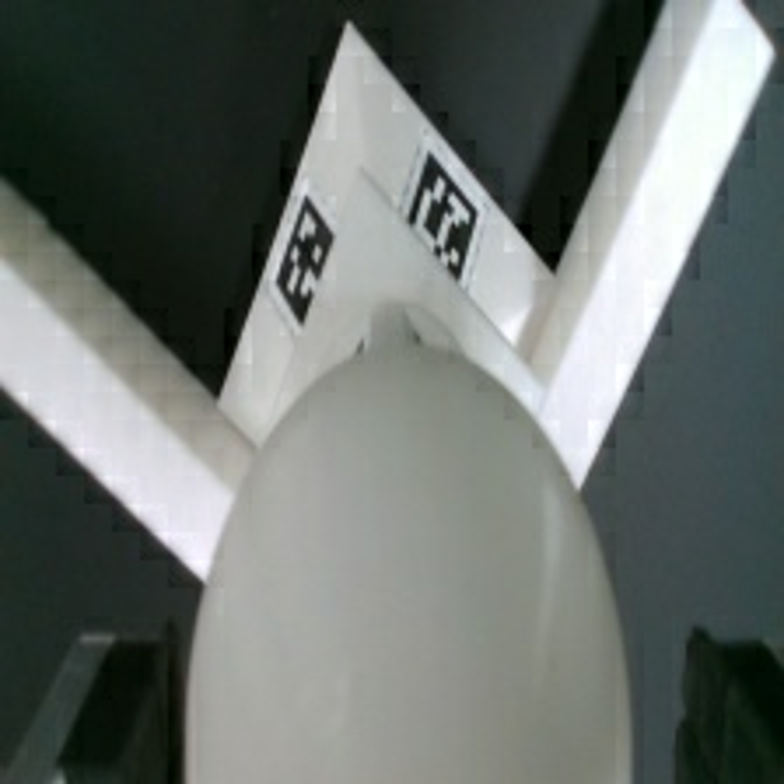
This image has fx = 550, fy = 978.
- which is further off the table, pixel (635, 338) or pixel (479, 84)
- pixel (635, 338)
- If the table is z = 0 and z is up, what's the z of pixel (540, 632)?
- ~13.5 cm
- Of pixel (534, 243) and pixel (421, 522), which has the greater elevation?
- pixel (421, 522)
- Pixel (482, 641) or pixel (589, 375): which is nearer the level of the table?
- pixel (589, 375)
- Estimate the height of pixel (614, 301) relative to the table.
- ~3.0 cm
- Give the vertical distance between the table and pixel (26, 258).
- ~2.1 cm
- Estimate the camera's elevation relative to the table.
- ~19.4 cm
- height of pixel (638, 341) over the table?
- ~3.0 cm
